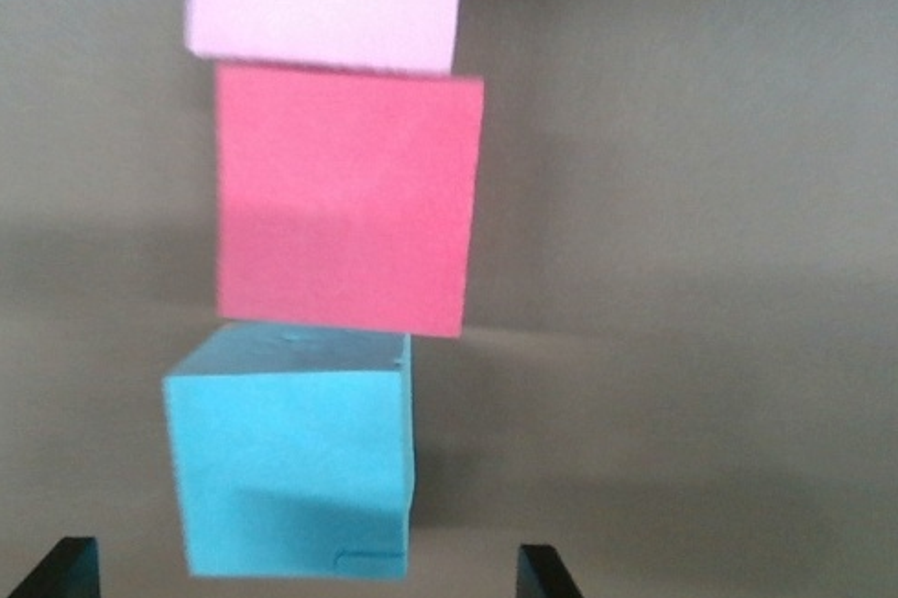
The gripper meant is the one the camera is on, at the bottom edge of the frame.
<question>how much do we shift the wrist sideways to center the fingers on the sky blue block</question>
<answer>0.5 centimetres to the left</answer>
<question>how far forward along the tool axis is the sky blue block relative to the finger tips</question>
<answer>0.8 centimetres</answer>
